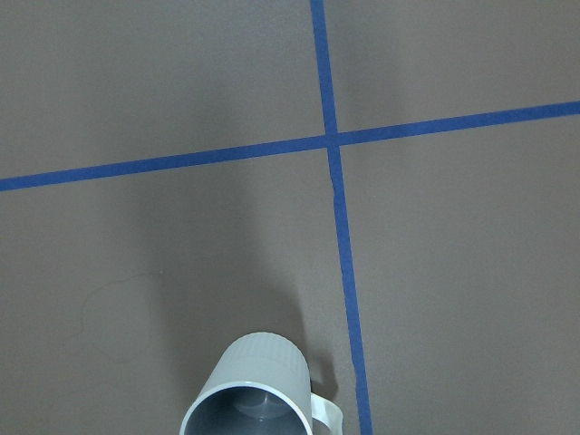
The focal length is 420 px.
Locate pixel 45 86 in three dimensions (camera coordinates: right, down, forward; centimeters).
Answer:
(-20.1, -10.6, 34.3)

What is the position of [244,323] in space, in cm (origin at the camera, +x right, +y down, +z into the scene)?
(-3.9, 9.0, 35.0)

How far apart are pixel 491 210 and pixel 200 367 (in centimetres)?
27.1

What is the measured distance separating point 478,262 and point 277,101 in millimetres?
205

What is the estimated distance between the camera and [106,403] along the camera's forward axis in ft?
1.19

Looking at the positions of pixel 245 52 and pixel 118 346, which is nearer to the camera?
pixel 245 52

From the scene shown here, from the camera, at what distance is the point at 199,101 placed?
337 millimetres

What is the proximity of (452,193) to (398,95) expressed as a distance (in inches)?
3.49

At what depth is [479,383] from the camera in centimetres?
34.4

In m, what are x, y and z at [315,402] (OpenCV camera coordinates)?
(0.020, 0.151, 0.338)

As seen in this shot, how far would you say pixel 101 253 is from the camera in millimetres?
351

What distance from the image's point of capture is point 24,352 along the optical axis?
1.185 ft

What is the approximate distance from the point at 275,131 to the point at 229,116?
0.04 meters

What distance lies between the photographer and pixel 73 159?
0.35 metres

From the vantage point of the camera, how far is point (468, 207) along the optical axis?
33.3cm

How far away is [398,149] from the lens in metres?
0.33

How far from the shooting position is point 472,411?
0.35m

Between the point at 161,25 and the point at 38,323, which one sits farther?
the point at 38,323

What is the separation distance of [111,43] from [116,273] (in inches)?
7.40

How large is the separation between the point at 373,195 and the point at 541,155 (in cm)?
13.3
